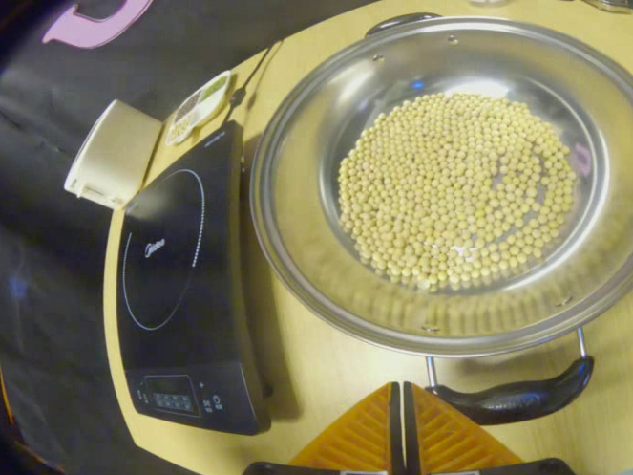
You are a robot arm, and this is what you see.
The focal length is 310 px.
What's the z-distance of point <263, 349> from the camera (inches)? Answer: 11.4 inches
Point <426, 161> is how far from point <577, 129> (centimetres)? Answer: 13.5 centimetres
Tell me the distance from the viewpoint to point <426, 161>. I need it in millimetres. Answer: 242 millimetres
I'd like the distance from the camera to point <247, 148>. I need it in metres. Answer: 0.400 metres
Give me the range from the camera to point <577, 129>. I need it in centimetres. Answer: 16.0 centimetres
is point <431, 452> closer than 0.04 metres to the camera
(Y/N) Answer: N
